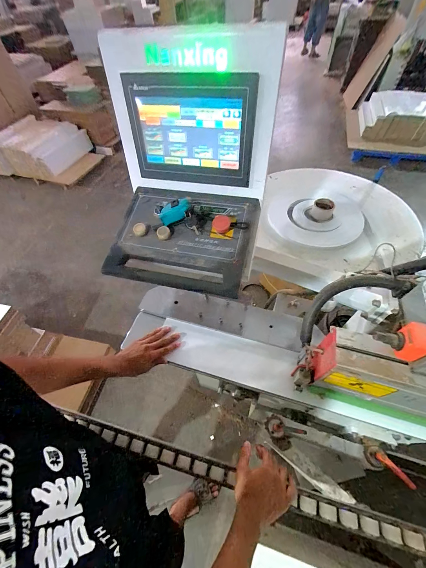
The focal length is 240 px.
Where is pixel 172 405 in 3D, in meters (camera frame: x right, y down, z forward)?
(-0.246, 0.736, 1.438)

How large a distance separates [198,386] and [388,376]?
1.20 meters

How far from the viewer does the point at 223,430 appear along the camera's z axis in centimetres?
133.0

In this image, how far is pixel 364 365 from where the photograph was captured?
17.35 inches

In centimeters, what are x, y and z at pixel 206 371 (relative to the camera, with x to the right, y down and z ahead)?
(-1.8, 24.4, 66.0)

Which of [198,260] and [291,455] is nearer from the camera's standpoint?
[198,260]

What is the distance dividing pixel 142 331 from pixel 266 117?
67.5 cm

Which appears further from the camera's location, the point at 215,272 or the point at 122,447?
the point at 122,447

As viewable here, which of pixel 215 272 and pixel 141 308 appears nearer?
pixel 215 272

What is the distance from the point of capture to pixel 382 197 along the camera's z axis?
108.6cm

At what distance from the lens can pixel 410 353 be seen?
0.41 meters

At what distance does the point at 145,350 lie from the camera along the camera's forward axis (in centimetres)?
67.5

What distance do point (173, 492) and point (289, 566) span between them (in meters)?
0.80

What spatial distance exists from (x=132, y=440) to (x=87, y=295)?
1637 millimetres

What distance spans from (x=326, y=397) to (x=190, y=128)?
2.302 feet

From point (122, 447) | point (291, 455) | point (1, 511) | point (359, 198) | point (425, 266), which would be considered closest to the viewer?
point (1, 511)

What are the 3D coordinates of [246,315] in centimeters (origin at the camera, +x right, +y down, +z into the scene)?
(10.6, 9.7, 74.1)

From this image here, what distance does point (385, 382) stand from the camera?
440mm

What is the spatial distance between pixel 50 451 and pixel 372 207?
4.245 ft

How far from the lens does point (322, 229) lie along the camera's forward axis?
0.98 m

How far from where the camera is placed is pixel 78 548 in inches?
10.88

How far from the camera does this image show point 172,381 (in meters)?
1.48

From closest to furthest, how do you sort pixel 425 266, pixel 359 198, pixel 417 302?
1. pixel 417 302
2. pixel 425 266
3. pixel 359 198
